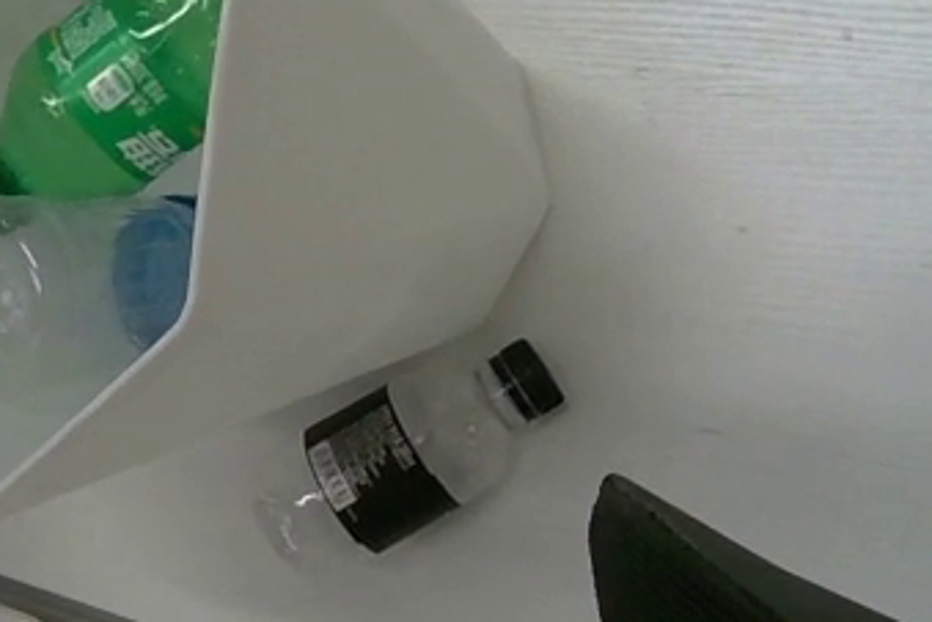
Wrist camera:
After rotating the image 360 degrees, is the plain bottle seen at x=413, y=449 on the right or left of the green bottle seen at x=108, y=92?
A) right
B) left
=> A) right
In 'from the camera, the green bottle seen at x=108, y=92 is on the ___ of the plain bottle seen at x=413, y=449', which option is correct, left or right?
A) left
B) right
=> A) left
